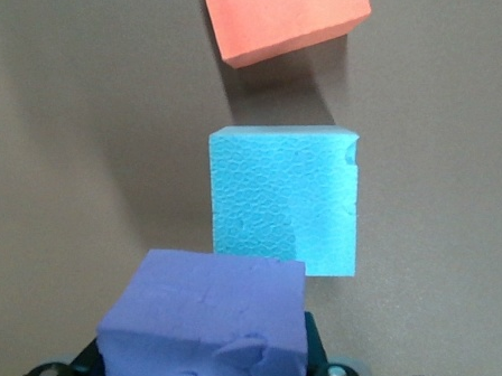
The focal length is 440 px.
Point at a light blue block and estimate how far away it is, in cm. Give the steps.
Position in the image: (284, 180)
Endpoints: (212, 199), (356, 201)
Size in pixels = sqrt((356 - 212)**2 + (201 - 199)**2) = 144 px
Actual size ~ 5.7 cm
Distance = focal length * actual size / size in pixels = 440 * 5.7 / 144 = 17.4 cm
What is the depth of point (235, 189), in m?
0.17
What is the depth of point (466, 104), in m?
0.22
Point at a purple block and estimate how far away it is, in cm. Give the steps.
Position in the image: (204, 342)
Endpoints: (100, 348), (306, 348)
Size in pixels = 306 - 100 = 206 px
Actual size ~ 5.8 cm
Distance = focal length * actual size / size in pixels = 440 * 5.8 / 206 = 12.4 cm
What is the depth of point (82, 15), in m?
0.23
